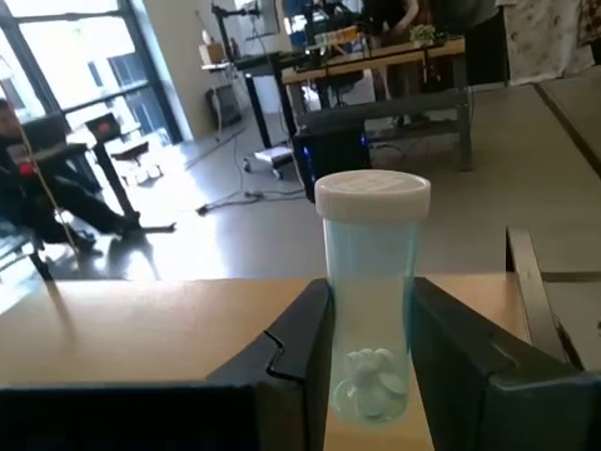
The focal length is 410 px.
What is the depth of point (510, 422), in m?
0.06
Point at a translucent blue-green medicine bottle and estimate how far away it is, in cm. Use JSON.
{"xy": [372, 295], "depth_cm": 9.2}
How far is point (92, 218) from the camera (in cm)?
294.4
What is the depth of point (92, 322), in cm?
30.1
